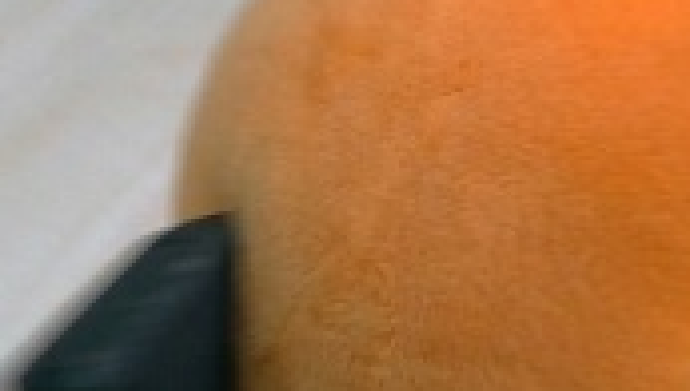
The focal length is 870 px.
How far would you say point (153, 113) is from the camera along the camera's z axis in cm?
20.5

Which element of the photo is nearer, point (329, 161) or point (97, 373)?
point (97, 373)

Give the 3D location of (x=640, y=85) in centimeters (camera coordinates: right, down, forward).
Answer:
(2.7, -1.0, 7.7)

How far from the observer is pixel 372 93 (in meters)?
0.088

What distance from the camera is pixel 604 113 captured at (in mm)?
77

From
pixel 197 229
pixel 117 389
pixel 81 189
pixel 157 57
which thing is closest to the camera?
pixel 117 389

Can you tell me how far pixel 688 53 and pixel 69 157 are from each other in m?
0.150

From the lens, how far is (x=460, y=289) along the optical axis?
0.074m

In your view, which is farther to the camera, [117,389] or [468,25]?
[468,25]

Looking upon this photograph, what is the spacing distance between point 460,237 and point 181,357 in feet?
0.084

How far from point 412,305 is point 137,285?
0.074 feet

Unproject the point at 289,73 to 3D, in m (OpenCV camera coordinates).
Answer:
(-0.005, -0.013, 0.092)

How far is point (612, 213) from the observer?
2.92 inches

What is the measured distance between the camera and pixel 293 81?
9.1cm

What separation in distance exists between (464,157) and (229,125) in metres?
0.025

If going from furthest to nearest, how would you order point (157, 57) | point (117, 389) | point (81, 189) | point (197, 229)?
1. point (157, 57)
2. point (81, 189)
3. point (197, 229)
4. point (117, 389)

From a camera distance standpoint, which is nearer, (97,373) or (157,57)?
(97,373)

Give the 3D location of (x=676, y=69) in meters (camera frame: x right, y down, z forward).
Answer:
(0.031, -0.012, 0.077)

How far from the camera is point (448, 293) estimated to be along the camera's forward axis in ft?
0.240

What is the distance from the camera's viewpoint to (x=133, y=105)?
207 mm

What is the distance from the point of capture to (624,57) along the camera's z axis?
0.258 feet
